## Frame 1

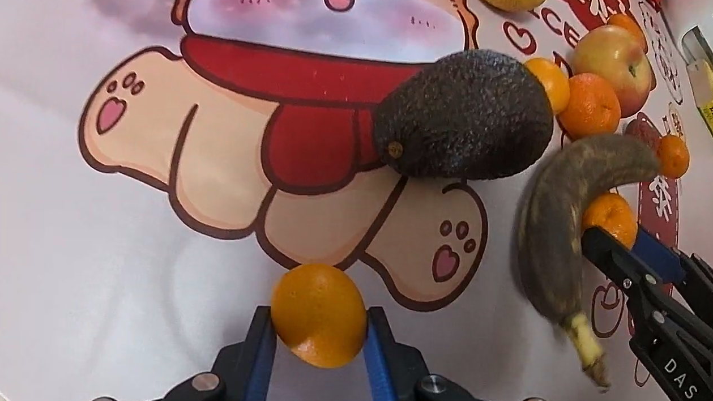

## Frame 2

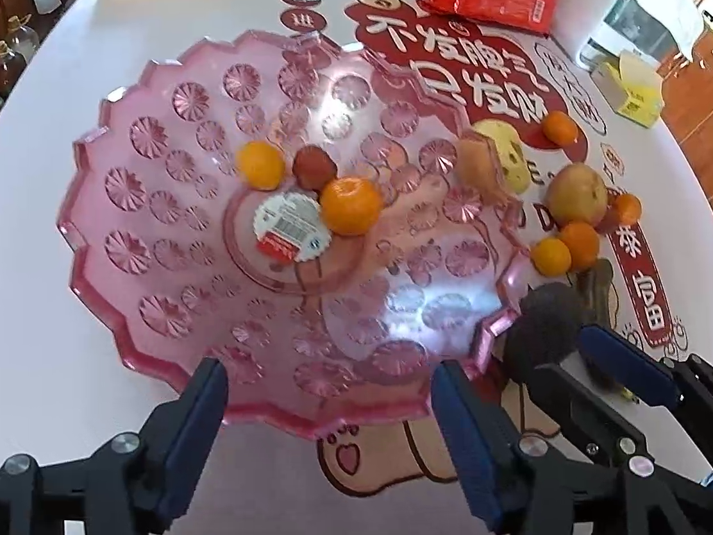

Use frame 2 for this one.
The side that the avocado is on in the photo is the right.
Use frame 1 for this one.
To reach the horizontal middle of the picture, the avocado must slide left.
